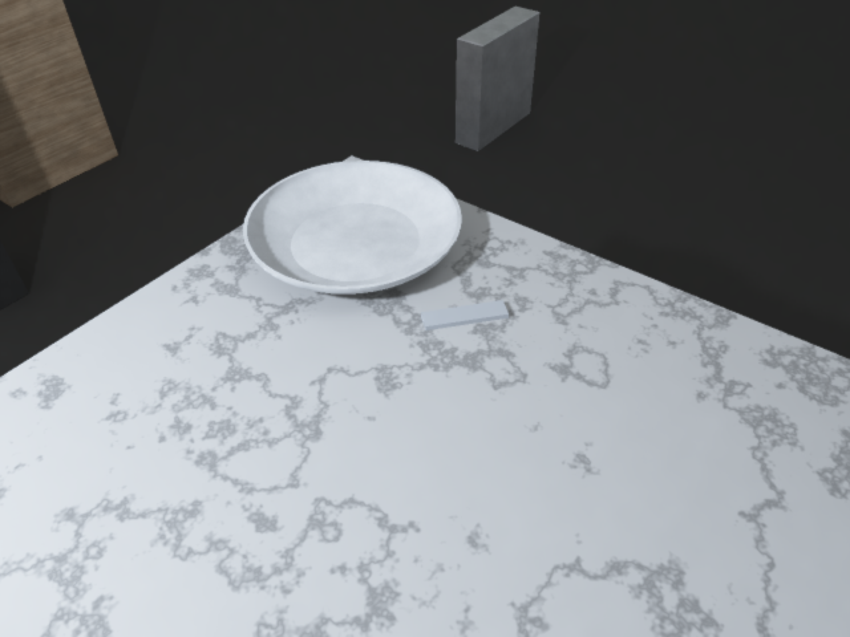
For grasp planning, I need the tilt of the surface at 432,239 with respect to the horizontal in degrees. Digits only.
23

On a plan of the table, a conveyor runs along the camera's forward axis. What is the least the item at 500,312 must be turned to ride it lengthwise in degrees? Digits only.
79

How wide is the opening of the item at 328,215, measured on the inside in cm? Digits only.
24

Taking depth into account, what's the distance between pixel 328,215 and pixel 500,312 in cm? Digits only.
27

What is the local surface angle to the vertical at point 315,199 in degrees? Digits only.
66

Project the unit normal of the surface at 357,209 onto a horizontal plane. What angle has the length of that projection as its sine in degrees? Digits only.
1

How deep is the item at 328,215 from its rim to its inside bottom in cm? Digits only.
3

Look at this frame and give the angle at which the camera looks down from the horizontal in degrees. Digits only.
44

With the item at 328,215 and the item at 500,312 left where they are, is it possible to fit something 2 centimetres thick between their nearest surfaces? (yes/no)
yes

